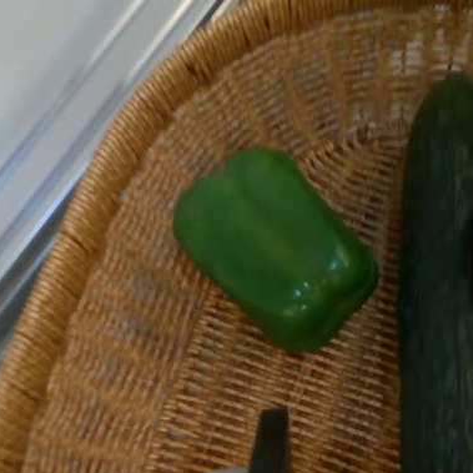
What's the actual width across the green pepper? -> About 57 mm across.
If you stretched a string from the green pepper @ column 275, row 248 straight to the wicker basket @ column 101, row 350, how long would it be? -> Roughly 98 mm in a straight line.
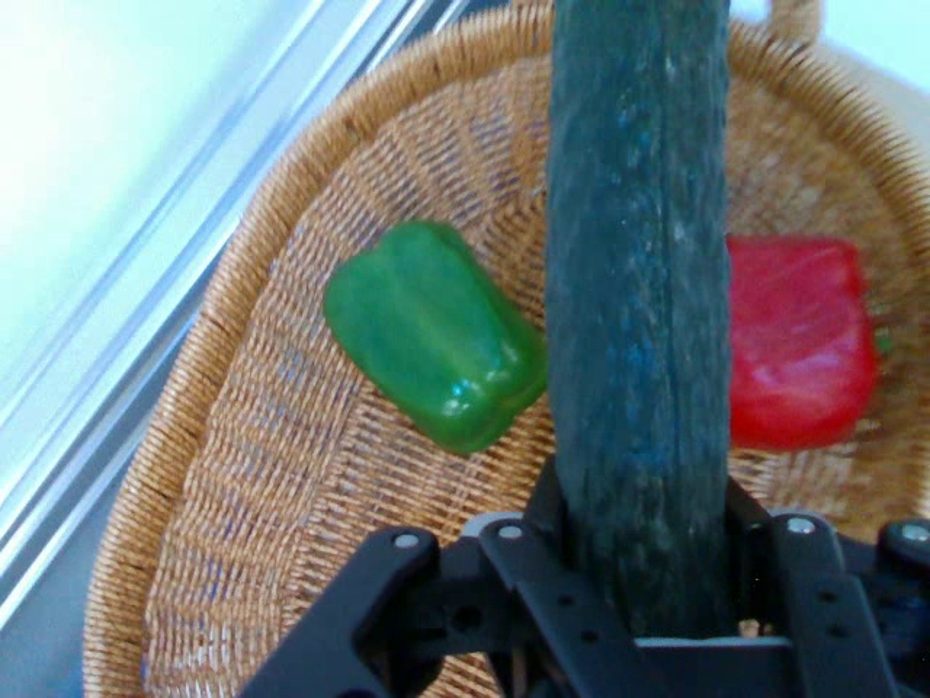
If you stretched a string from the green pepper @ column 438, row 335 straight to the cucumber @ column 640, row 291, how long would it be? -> Roughly 177 mm in a straight line.
